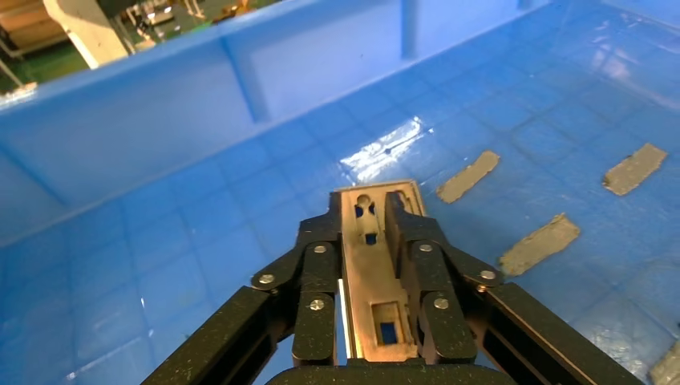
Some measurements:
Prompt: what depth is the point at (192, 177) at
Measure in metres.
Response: 0.220

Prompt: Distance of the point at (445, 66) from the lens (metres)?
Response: 0.267

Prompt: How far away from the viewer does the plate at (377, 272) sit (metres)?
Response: 0.150

